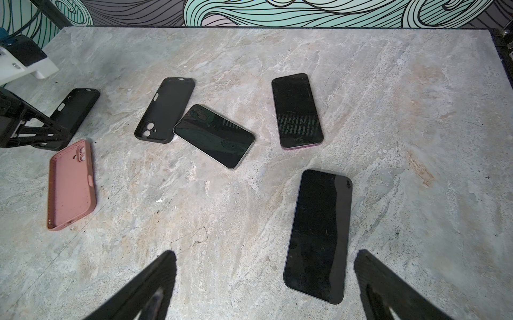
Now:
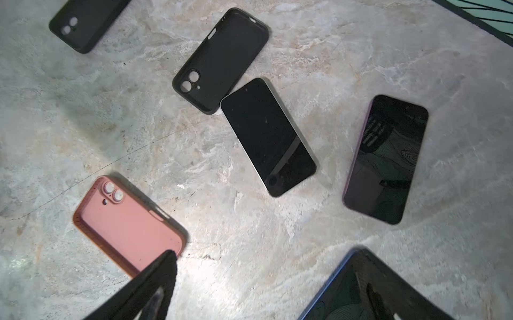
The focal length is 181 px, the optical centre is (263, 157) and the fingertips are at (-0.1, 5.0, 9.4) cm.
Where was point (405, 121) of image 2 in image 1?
[295, 84]
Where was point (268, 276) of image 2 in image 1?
[251, 228]
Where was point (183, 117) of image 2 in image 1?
[149, 154]
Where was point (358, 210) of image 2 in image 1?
[295, 147]
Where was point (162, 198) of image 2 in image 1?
[145, 218]
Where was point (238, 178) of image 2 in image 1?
[202, 172]
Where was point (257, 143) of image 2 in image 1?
[208, 140]
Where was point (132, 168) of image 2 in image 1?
[115, 208]
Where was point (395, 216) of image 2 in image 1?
[318, 137]
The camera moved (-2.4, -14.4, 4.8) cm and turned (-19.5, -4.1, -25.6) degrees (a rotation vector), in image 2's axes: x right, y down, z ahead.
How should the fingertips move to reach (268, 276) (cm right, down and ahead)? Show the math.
Same point in image 1: (251, 228)
Lens distortion: small
Without the rotation = (251, 228) rotated by (19.5, 4.1, 25.6) degrees = (250, 156)
Disparity in y = 156 - 276 = -120 px
Pixels from centre = 156 - 157 = -1 px
Depth = (focal length × move down - pixels from centre × move ahead) / disparity = (181 × (-14.4) - (-1) × 4.8) / (-120) = (-2606.4 - (-4.8)) / (-120) = -2601.6 / (-120) = 21.7 cm
Right of the camera ≈ 0.6 cm
Down from the camera ≈ 13.4 cm
Offset = (right, down, depth) - fingertips = (0.6, 13.4, 21.7) - (-0.1, 5.0, 9.4) = (0.7, 8.4, 12.3) cm
If I closed now, would that point be between the fingertips? no
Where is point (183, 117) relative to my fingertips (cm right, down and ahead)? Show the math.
Same point in image 1: (149, 154)
Lens distortion: small
Without the rotation = (149, 154) rotated by (19.5, 4.1, 25.6) degrees = (182, 41)
Disparity in y = 41 - 117 = -76 px
Pixels from centre = 41 - 157 = -116 px
Depth = (focal length × move down - pixels from centre × move ahead) / disparity = (181 × (-14.4) - (-116) × 4.8) / (-76) = (-2606.4 - (-556.8)) / (-76) = -2049.6 / (-76) = 27.0 cm
Right of the camera ≈ -12.0 cm
Down from the camera ≈ -5.6 cm
Offset = (right, down, depth) - fingertips = (-12.0, -5.6, 27.0) - (-0.1, 5.0, 9.4) = (-11.9, -10.6, 17.6) cm
If I closed now, would that point be between the fingertips? no
